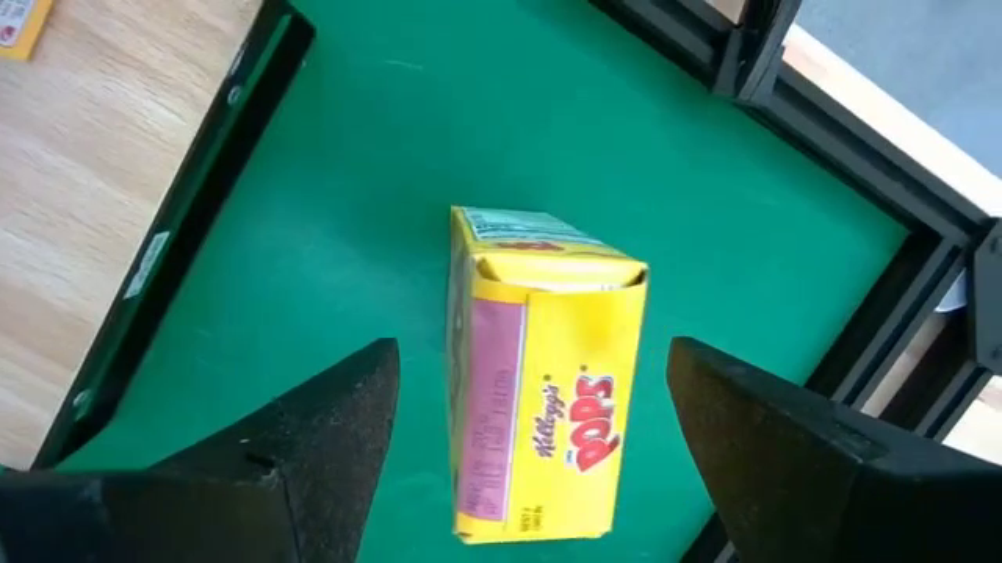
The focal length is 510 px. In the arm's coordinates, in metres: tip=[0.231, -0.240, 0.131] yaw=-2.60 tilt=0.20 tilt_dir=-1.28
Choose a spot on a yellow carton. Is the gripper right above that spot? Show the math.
Yellow carton: pixel (548, 291)
Spot straight below the gripper: (545, 361)
Offset right in the picture ≈ 0.001 m
Offset up in the picture ≈ 0.015 m
Picture right, in the arm's axes = (cos(yaw), sin(yaw)) = (cos(-2.60), sin(-2.60)) = (-0.857, -0.516)
Picture up, in the arm's axes = (-sin(yaw), cos(yaw)) = (0.516, -0.857)
Move = offset right × picture right + offset up × picture up = 0.001 × (-0.857, -0.516) + 0.015 × (0.516, -0.857) = (0.007, -0.013) m
Goal = tip + move = (0.231, -0.240) + (0.007, -0.013) = (0.238, -0.253) m
Distance to move = √(0.007² + (-0.013)²) = 0.015 m
Lined up (within 0.02 m)? 0.015 < 0.02, so yes
